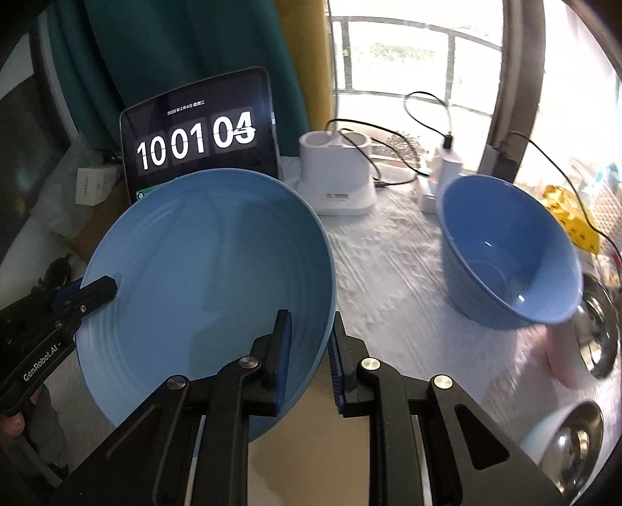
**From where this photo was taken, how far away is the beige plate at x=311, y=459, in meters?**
0.127 meters

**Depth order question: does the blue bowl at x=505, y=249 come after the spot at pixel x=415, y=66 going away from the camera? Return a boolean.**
False

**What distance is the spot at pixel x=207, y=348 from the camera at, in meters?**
0.136 meters

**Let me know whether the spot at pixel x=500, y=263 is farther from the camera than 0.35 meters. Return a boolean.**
False

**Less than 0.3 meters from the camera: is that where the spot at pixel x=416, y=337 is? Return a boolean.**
True

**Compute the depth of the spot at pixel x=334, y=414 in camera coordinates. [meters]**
0.149 meters

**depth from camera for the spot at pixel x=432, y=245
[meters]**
0.246 meters

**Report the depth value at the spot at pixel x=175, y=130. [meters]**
0.271 meters

